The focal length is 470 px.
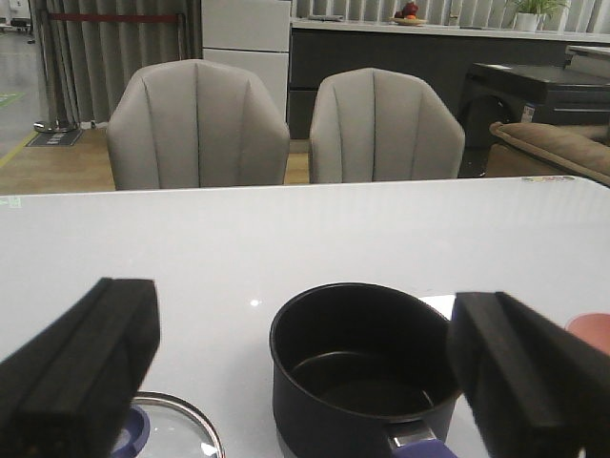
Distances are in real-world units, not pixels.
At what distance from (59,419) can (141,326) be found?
28 millimetres

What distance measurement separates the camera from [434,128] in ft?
4.59

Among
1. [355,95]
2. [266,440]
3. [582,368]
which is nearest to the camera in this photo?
[582,368]

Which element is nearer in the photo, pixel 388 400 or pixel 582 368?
pixel 582 368

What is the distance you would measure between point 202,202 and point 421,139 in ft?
2.66

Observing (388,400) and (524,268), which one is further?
(524,268)

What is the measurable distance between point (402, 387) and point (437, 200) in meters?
0.53

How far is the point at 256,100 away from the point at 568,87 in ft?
4.45

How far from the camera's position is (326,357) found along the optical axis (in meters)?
0.50

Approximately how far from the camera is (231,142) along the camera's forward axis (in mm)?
1349

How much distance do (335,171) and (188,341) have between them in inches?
35.97

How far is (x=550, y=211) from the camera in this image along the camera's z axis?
0.92m

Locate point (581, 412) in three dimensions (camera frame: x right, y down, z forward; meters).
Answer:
(0.042, 0.031, 0.071)

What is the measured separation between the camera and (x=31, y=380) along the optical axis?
73 millimetres

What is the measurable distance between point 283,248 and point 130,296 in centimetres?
62.9

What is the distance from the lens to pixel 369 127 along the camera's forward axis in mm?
1430

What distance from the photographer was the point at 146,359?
0.321 feet

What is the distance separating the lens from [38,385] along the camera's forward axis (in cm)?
7.3

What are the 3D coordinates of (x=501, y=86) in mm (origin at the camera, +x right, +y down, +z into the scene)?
(896, -555, 2153)

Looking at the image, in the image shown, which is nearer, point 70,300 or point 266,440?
point 266,440

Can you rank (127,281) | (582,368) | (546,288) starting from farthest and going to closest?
1. (546,288)
2. (127,281)
3. (582,368)

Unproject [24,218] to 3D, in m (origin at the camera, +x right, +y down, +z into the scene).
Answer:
(-0.451, 0.016, 0.756)

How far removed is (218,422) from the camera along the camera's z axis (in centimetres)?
42.7
